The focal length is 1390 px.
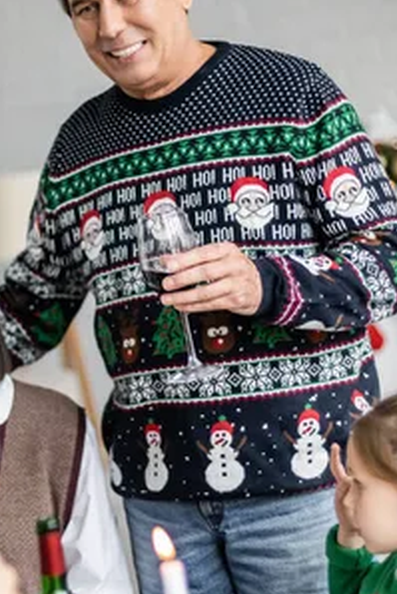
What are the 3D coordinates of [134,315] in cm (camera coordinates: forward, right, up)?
(218, -10, -3)

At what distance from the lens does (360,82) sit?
16.4 ft

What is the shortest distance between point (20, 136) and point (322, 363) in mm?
3678

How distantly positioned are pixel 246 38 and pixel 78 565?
10.6 ft

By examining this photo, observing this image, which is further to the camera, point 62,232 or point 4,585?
point 62,232

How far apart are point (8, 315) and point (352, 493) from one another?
0.85 metres

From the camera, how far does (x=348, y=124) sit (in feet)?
7.07

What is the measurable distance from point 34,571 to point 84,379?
262 cm

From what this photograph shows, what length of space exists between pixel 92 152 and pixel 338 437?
61 cm

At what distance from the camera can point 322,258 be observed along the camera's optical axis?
204 centimetres

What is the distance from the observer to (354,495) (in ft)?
5.99

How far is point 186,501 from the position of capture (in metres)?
2.16

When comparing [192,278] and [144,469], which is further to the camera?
[144,469]

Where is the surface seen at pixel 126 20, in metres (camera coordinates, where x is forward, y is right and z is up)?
(2.13, -0.11, 0.42)

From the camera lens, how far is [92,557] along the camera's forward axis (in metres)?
2.27

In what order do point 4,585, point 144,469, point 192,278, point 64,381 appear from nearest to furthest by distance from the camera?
1. point 4,585
2. point 192,278
3. point 144,469
4. point 64,381

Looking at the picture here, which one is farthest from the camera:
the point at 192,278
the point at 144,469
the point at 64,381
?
the point at 64,381

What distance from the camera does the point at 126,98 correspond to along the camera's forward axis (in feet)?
7.38

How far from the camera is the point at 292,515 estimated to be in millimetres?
2123

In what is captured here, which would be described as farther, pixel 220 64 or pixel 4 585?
pixel 220 64

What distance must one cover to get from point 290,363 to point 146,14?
1.88 feet

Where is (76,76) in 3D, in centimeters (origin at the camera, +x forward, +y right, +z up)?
(552, -48, 87)

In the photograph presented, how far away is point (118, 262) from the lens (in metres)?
2.21
